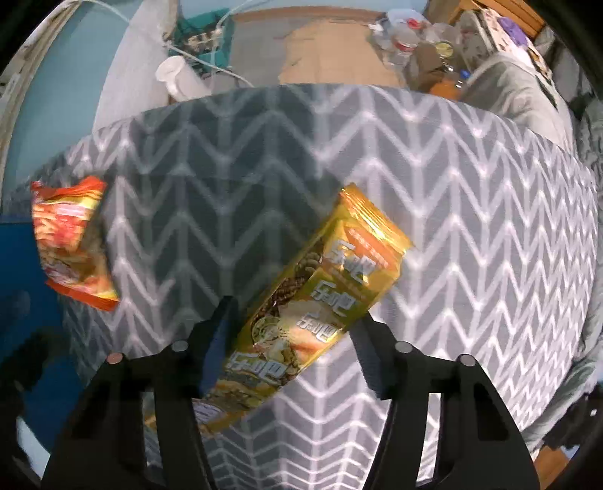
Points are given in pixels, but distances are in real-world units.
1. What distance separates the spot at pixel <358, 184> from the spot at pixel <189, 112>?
0.111 m
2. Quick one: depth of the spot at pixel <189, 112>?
0.117 m
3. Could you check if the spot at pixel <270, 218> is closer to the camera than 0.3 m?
yes
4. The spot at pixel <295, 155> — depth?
0.116 m
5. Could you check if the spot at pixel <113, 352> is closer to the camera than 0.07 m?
no
